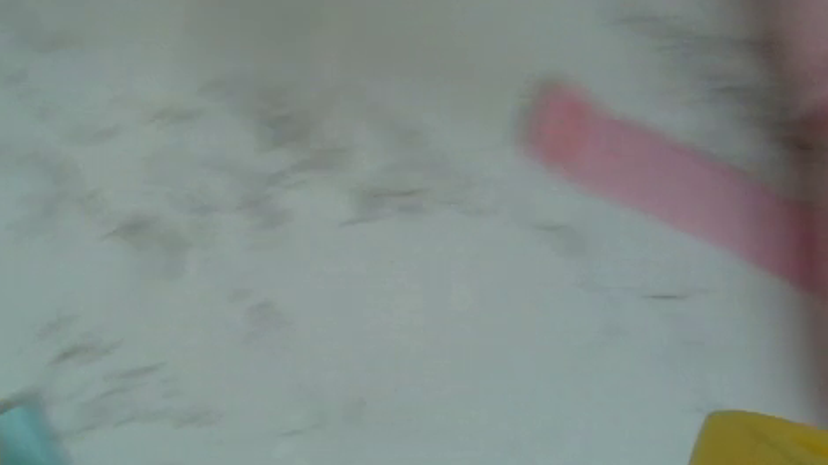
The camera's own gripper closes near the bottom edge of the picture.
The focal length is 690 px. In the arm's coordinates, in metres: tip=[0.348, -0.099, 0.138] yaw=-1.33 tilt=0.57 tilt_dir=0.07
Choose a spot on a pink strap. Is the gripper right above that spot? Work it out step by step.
Pink strap: at (626, 162)
Going straight down, the gripper lands at: (301, 345)
Error right in the image ≈ 0.106 m
Error up in the image ≈ 0.060 m
Image right, in the arm's axes = (cos(yaw), sin(yaw)) = (cos(-1.33), sin(-1.33)) = (0.238, -0.971)
Image up, in the arm's axes = (-sin(yaw), cos(yaw)) = (0.971, 0.238)
Move = error right × image right + error up × image up = 0.106 × (0.238, -0.971) + 0.060 × (0.971, 0.238) = (0.083, -0.089) m
New position = tip + move = (0.348, -0.099) + (0.083, -0.089) = (0.431, -0.188) m
Distance to move = √(0.083² + (-0.089)²) = 0.122 m
Lined up (within 0.02 m)? 0.122 ≥ 0.02, so no
